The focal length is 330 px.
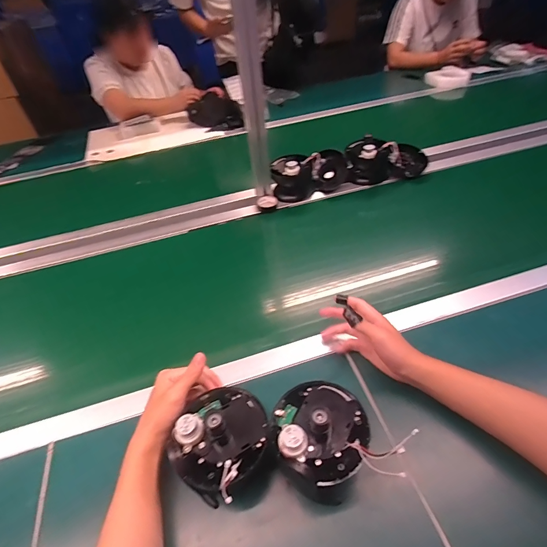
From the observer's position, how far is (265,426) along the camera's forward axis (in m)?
0.410

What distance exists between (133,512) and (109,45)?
142.0cm

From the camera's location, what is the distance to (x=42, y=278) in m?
1.300

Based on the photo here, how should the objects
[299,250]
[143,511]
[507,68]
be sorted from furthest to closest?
[507,68] > [299,250] > [143,511]

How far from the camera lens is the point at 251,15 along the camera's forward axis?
0.596 meters

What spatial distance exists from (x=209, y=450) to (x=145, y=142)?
1.160 metres

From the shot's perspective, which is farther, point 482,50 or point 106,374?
point 106,374

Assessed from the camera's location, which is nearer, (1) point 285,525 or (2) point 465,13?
(1) point 285,525

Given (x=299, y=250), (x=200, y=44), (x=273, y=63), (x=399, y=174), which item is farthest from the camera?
(x=200, y=44)

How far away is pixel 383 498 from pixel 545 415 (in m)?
0.207

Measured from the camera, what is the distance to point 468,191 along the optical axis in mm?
953

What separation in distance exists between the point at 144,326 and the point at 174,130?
2.626ft

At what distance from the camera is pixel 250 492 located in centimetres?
42.9

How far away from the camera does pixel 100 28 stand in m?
1.141

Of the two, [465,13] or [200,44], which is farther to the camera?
[200,44]

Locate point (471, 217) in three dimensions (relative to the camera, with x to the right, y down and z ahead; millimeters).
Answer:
(685, -195, 1153)

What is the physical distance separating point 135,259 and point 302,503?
116.8 cm

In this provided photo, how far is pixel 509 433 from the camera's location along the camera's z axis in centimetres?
39.7

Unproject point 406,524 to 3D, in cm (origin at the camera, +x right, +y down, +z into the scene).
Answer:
(15.4, 29.1, 38.6)

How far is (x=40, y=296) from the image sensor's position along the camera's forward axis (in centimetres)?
132.3

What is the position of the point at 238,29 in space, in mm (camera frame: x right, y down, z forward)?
(-65, -453, 619)

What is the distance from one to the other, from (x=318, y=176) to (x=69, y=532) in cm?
84.7

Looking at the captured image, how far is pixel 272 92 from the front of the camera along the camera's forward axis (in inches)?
54.20
